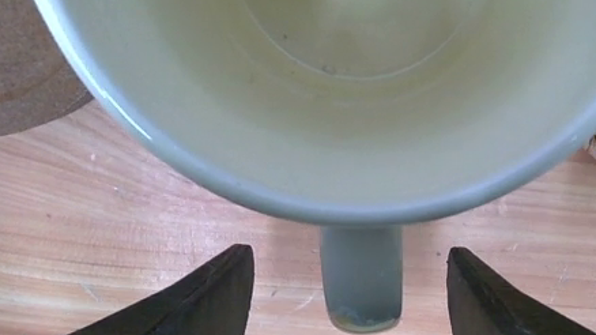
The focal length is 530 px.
[request] how far r the fingers from the dark coaster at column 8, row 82
Use centimetres.
[reply] 11.1
